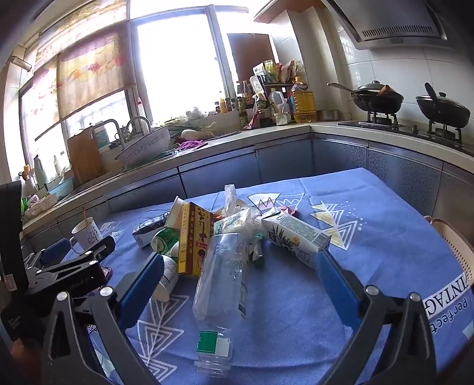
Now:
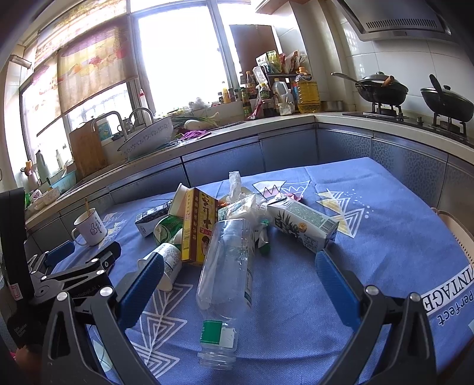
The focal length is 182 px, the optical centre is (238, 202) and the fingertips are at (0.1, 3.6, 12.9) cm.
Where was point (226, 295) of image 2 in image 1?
[222, 306]
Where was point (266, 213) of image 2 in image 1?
[260, 227]
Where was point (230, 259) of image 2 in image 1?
[225, 272]
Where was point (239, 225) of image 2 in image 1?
[233, 239]
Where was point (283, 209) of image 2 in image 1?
[277, 223]
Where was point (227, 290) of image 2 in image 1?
[222, 302]
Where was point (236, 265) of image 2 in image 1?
[230, 278]
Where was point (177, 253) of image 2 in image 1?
[174, 266]
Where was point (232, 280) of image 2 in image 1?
[227, 292]
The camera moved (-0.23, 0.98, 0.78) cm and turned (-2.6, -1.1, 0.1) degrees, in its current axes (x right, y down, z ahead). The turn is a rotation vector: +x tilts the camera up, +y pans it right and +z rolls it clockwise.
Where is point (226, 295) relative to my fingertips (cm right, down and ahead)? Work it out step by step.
Same point in image 1: (222, 306)
Lens distortion: too large to triangulate
Depth ≈ 17.5 cm
Right of the camera ≈ -1.2 cm
Down from the camera ≈ 10.0 cm
Offset = (right, down, depth) - fingertips = (-1.2, 10.0, 17.5) - (0.1, 3.6, 12.9) = (-1.3, 6.4, 4.6) cm
Between the fingers? no
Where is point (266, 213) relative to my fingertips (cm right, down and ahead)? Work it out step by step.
Same point in image 1: (260, 227)
Lens distortion: small
Without the rotation = (260, 227) rotated by (2.6, 1.1, -0.1) degrees = (263, 219)
Shift in y = 219 - 213 = 6 px, too small to triangulate
Depth ≈ 29.6 cm
Right of the camera = (x - centre x) × depth / focal length = (266 - 238) × 29.6 / 182 = 4.6 cm
Down from the camera = (y - centre y) × depth / focal length = (213 - 202) × 29.6 / 182 = 1.8 cm
Offset = (right, down, depth) - fingertips = (4.6, 1.8, 29.6) - (0.1, 3.6, 12.9) = (4.5, -1.8, 16.7) cm
Between the fingers? no
